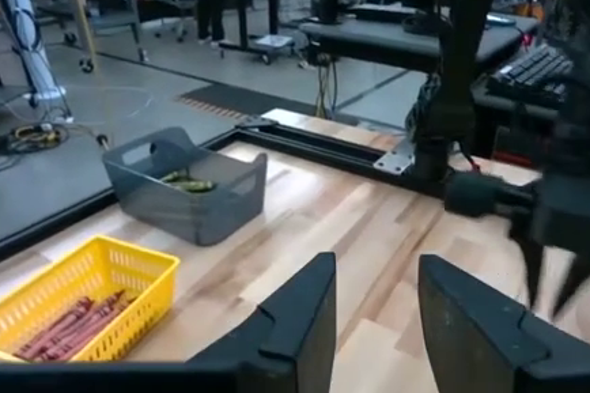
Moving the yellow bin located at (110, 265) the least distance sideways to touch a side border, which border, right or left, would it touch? left
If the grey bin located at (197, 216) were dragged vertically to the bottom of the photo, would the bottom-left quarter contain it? yes
